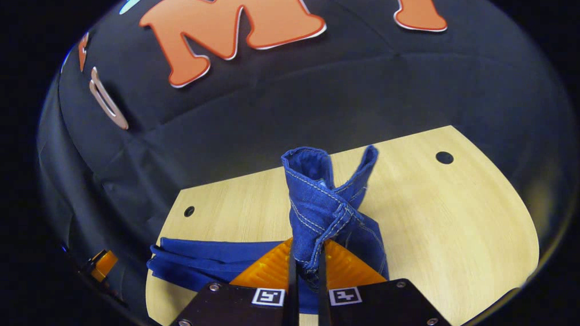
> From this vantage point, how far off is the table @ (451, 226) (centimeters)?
23.1 centimetres from the camera.
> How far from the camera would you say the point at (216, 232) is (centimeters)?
Estimated at 43.8 centimetres.
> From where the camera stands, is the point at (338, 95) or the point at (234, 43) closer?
the point at (234, 43)
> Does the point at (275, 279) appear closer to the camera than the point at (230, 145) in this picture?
yes
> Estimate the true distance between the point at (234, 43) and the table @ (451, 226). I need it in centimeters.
I'd say 57.2 centimetres.
